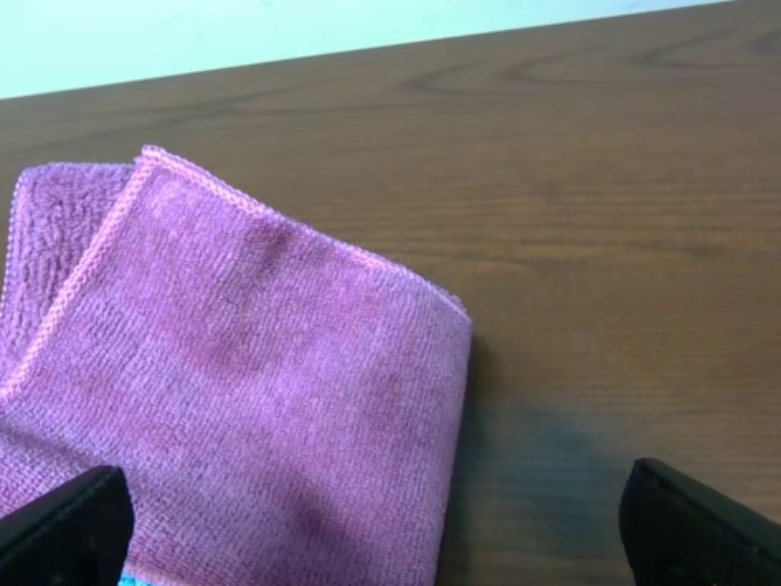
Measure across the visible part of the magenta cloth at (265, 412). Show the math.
Actual span ≈ 15.4 cm
Edge pixels: (2, 305), (447, 486)
Apparent span = √((447 - 2)² + (486 - 305)²) = 480 px
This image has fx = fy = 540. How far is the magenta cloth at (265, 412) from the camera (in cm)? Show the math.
Depth = focal length · actual span / apparent span = 540 · 15.4 / 480 = 17.3 cm
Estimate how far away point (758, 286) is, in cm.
27.4
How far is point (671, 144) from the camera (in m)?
0.369
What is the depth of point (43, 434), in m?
0.159
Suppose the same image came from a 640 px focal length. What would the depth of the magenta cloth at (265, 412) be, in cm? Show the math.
Depth = focal length · actual span / apparent span = 640 · 15.4 / 480 = 20.5 cm
